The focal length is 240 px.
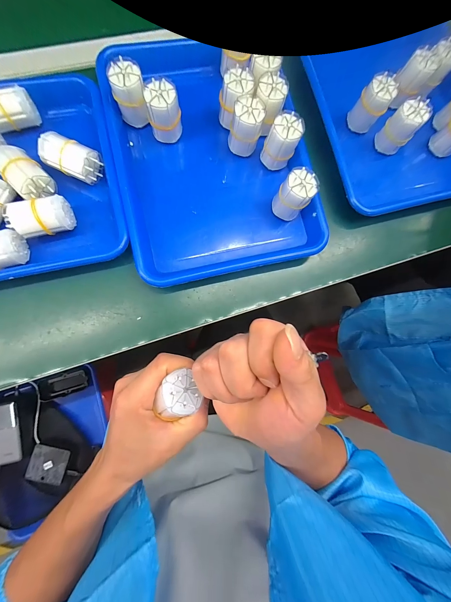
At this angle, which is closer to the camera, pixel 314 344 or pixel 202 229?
pixel 202 229

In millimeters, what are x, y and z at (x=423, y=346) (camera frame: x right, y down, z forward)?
(387, 89, 467)

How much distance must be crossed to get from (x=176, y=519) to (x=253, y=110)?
1.606 ft

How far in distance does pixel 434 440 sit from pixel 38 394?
3.090 feet

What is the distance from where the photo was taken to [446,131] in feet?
1.127

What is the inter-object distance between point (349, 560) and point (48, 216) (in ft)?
1.398

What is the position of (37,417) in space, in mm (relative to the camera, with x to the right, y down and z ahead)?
(-447, 277, 566)

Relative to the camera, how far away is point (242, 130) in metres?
0.293

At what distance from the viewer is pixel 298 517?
222 millimetres

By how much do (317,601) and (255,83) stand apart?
497 mm

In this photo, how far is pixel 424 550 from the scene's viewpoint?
0.643ft

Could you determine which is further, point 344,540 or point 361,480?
point 361,480

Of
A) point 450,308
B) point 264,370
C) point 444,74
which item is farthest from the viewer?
point 450,308

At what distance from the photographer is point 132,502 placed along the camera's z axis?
0.288 m

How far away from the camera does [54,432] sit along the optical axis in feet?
1.916

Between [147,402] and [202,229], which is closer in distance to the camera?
[147,402]

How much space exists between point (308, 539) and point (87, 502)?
0.658 ft

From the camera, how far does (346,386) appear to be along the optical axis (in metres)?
1.058

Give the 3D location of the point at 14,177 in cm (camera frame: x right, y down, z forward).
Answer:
(-23.6, -13.8, 26.7)

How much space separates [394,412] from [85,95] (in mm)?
889

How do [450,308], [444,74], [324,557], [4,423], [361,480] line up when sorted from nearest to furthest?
[324,557]
[361,480]
[444,74]
[450,308]
[4,423]

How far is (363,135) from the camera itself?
14.45 inches

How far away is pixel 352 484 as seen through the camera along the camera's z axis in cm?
26.9
